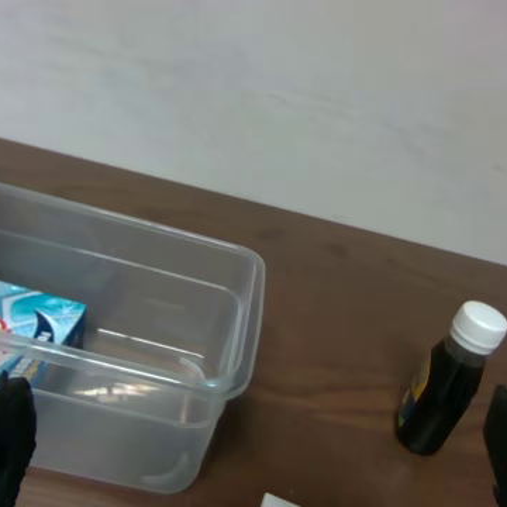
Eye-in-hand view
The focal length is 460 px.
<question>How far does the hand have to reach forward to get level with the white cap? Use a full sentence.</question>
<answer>The white cap lies ahead of the gripper tips, along the gripper axis, by 0.163 meters.</answer>
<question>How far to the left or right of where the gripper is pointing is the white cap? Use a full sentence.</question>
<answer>With respect to the gripper tips, the lateral displacement of the white cap is 0.134 meters right.</answer>
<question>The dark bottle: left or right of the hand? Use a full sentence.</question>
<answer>For alignment with the dark bottle, the direction of travel is right.</answer>
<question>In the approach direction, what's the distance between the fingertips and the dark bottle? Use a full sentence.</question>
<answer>The forward offset of the dark bottle from the gripper's fingertips along the gripper's axis is 0.160 meters.</answer>
